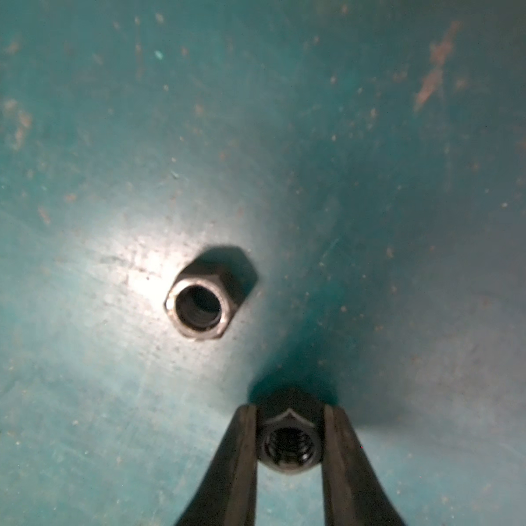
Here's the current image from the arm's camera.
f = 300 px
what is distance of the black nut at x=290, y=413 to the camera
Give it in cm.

8.3 cm

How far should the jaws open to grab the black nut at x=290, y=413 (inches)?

0.7 in

